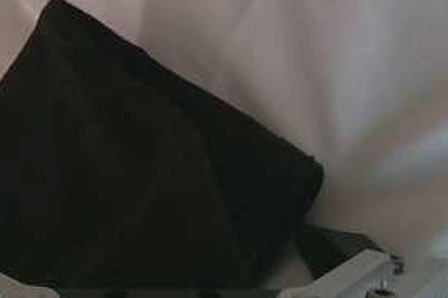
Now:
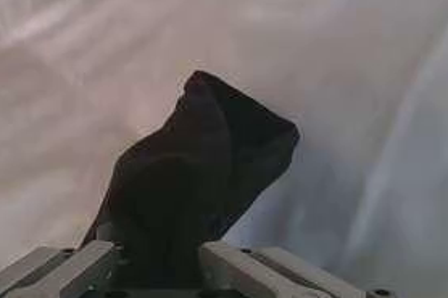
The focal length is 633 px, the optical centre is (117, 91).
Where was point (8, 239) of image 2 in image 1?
out of view
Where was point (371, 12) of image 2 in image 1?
out of view
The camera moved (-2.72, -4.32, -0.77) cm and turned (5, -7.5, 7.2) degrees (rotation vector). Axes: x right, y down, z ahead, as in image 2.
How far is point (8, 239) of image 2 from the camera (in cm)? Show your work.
Match in image 1: out of view, so can't triangulate
Depth by eye ≈ 48.8 cm
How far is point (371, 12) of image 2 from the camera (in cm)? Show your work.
Match in image 1: out of view, so can't triangulate
Depth by eye ≈ 27.4 cm
